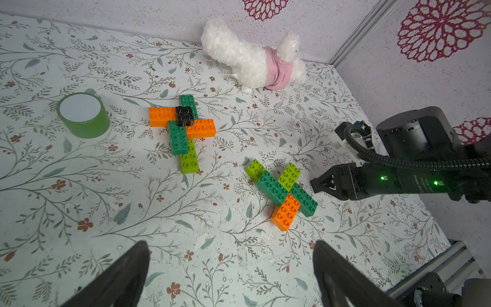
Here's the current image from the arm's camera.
Query: Find the depth of the black square cap. Report lengths in mm. Leave out the unit.
Result: 336
Query: Find the depth of the green tape roll. Report lengths in mm. Leave out the unit.
Result: 271
Query: lateral delta fingertips to the black square cap
Report lengths in mm.
Result: left 97
Query: the move, not forward, that aims the claw at the green tape roll (mm)?
Result: left 237 / up 11
